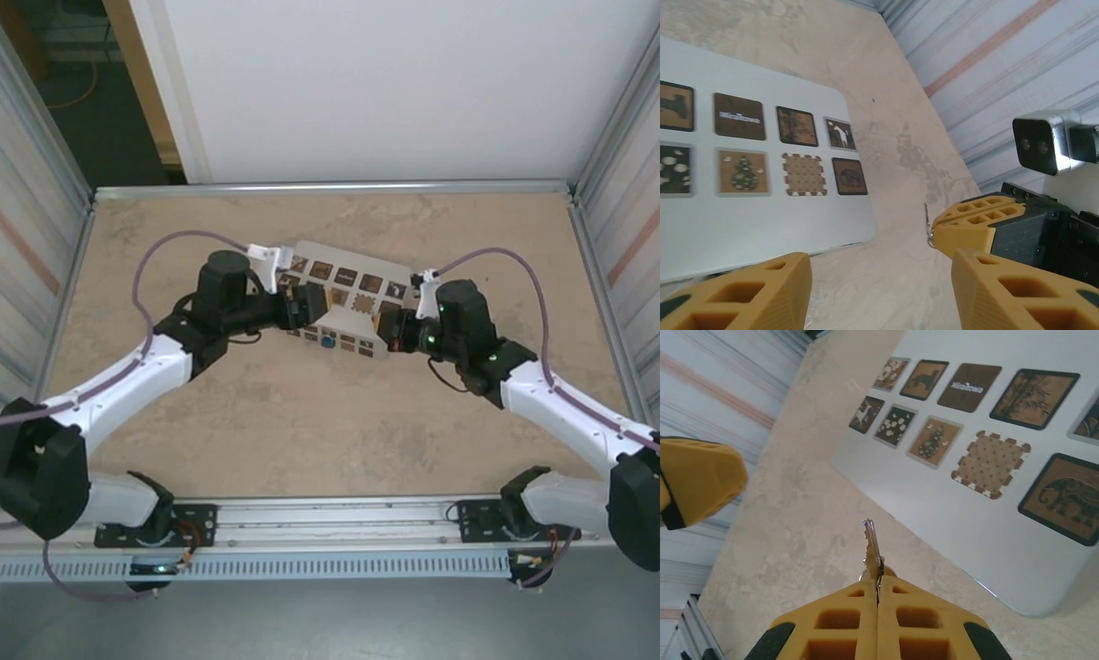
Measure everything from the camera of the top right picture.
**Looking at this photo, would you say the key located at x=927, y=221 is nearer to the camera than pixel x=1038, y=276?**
No

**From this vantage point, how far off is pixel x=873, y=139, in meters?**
Around 0.461 meters.

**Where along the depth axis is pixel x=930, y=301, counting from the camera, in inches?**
Estimated at 15.3 inches.

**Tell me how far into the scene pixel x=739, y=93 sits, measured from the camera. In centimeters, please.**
22.6 centimeters, roughly.

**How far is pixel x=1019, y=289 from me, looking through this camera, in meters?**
About 0.072 meters from the camera.

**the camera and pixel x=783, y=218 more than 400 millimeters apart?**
No

